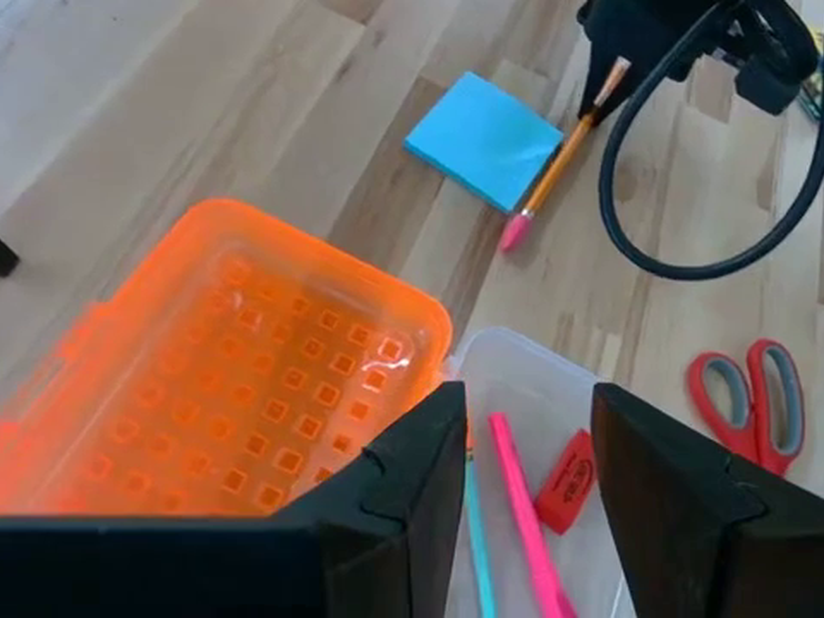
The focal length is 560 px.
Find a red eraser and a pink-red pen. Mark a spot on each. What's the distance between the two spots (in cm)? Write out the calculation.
Red eraser: pixel (569, 481), depth: about 27.7 cm
Pink-red pen: pixel (526, 514), depth: about 26.6 cm
Offset in the image plane: about 2.5 cm
Depth offset = 27.7 - 26.6 = 1.1 cm
Straight-line distance = sqrt(offset in the image plane^2 + depth offset^2) = sqrt(2.5^2 + 1.1^2) = 2.7 cm
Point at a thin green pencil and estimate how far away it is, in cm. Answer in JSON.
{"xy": [476, 550], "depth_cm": 26.0}
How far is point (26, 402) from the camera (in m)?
0.237
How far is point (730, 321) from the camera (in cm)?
35.7
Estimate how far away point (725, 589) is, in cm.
6.1
